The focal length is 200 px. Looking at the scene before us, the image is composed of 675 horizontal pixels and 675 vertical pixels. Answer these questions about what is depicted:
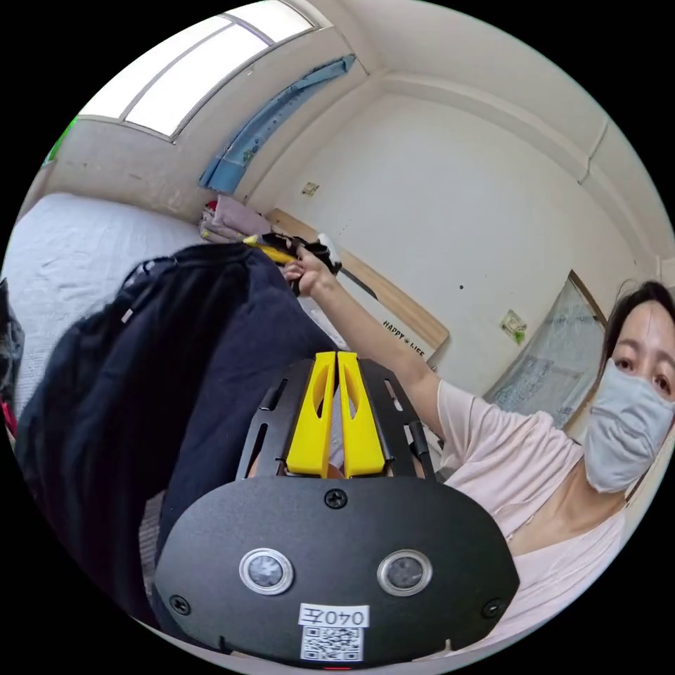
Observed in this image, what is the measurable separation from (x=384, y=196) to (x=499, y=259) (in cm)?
108.2

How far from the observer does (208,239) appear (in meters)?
1.289

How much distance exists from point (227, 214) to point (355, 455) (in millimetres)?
2083

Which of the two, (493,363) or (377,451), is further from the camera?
(493,363)

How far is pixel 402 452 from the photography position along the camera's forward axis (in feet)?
0.209

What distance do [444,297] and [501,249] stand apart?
617 millimetres

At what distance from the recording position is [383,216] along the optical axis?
1457 mm

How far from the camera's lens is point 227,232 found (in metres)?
1.425

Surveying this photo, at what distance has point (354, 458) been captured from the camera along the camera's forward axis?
6.3 cm

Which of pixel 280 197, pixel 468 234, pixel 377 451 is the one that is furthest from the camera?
pixel 280 197

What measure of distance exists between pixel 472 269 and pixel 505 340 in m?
0.604

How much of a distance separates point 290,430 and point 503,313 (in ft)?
5.565

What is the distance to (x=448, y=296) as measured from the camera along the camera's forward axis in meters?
1.366

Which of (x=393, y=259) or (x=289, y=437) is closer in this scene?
(x=289, y=437)

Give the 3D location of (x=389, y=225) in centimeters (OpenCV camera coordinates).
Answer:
(40.9, -99.3, 145.2)

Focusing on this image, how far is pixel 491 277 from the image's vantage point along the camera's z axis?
3.887ft

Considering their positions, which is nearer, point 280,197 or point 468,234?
point 468,234

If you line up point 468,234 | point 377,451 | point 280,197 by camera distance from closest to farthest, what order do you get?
1. point 377,451
2. point 468,234
3. point 280,197

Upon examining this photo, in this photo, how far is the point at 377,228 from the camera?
149.8 cm

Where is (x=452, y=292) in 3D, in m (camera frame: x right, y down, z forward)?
(0.859, -0.401, 1.346)

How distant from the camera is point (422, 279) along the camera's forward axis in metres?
1.430

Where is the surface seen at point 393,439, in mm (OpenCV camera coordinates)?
(20, 36, 69)

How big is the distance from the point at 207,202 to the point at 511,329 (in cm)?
289.2
